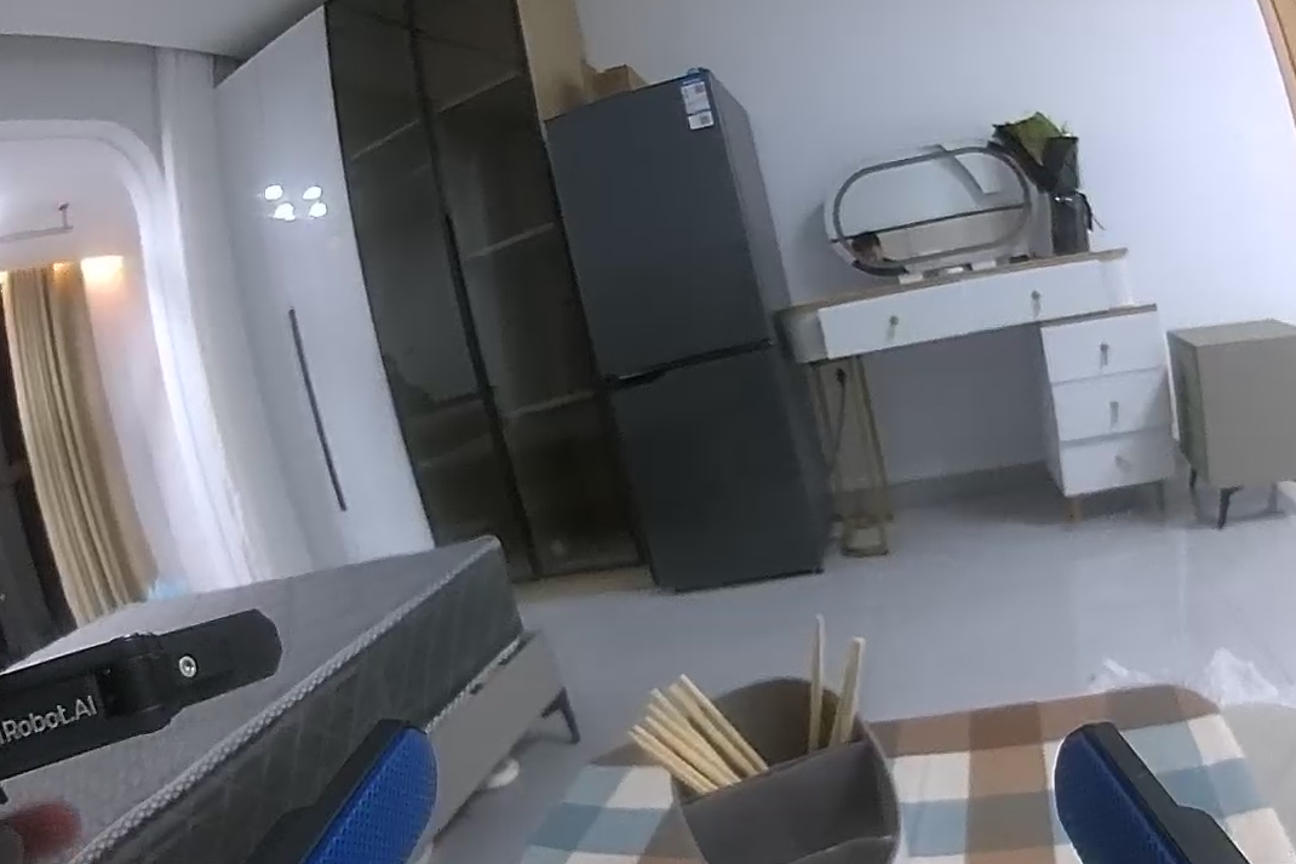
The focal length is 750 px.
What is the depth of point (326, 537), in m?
2.523
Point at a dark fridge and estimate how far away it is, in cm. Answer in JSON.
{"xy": [666, 212], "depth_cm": 182.0}
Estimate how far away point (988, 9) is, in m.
1.916
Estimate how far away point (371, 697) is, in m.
0.942
